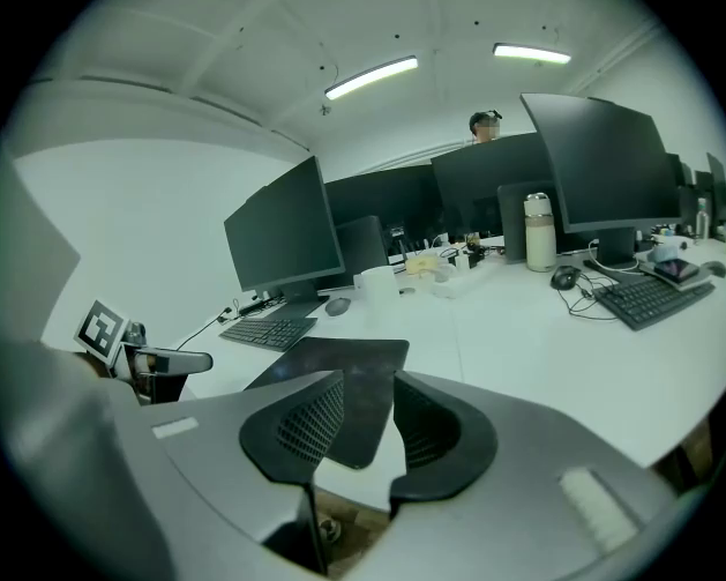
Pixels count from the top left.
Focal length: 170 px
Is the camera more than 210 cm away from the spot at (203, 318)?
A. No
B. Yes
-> A
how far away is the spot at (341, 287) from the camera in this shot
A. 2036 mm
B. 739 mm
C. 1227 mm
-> B
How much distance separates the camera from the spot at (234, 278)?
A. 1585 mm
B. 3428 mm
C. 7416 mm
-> A
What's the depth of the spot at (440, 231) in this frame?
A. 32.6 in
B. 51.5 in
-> A
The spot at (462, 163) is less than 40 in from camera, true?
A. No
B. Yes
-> B
